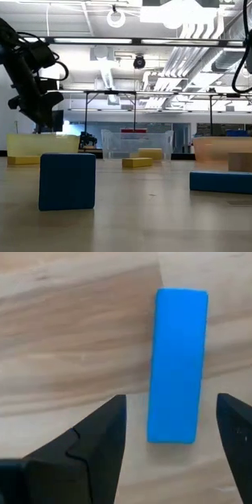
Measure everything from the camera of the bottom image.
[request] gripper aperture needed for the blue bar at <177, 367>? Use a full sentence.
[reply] For the blue bar at <177, 367>, the width is 2.6 centimetres.
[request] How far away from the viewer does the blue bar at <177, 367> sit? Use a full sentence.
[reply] The blue bar at <177, 367> sits 12.8 centimetres from the camera.
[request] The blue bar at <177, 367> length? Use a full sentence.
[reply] The true length of the blue bar at <177, 367>, not its pixel size, is 7.6 centimetres.
